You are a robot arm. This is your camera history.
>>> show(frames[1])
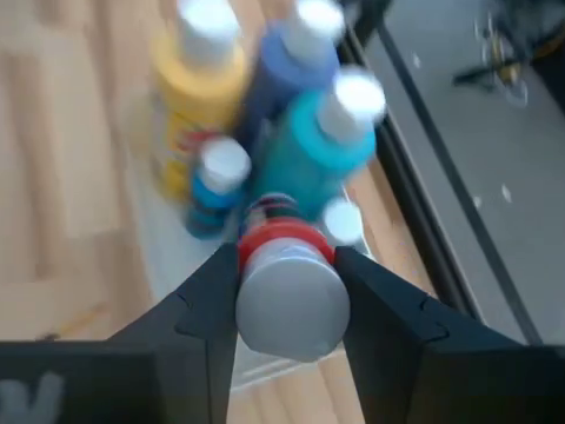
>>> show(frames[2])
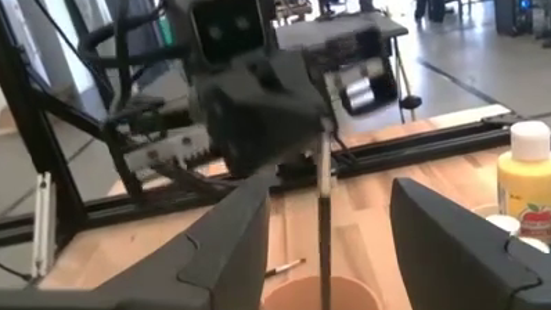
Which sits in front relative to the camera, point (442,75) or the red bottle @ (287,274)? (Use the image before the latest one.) The red bottle @ (287,274).
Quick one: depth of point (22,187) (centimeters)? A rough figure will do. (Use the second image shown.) 337 centimeters.
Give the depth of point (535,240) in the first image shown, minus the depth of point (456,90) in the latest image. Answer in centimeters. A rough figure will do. -190 centimeters.
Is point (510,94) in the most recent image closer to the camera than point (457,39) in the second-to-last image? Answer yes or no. No.
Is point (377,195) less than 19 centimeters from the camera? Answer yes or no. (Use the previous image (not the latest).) No.
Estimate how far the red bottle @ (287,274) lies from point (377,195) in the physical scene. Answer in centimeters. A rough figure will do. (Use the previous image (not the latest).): 30 centimeters.
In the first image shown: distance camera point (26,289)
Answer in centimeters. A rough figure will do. 25 centimeters.
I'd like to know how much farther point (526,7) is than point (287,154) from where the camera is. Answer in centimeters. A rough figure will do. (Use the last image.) 420 centimeters.
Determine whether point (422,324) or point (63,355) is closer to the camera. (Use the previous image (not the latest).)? Point (63,355).
